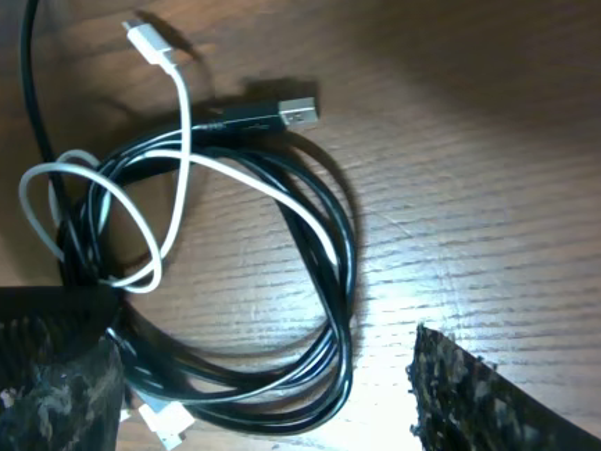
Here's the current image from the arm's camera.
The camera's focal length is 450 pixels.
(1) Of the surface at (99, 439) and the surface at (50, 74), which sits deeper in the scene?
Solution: surface at (50, 74)
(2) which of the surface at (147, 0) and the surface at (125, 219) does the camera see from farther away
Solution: surface at (125, 219)
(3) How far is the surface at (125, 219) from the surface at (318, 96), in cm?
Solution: 10.5
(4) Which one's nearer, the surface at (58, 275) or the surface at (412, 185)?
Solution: surface at (412, 185)
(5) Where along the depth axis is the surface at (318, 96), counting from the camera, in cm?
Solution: 16.7
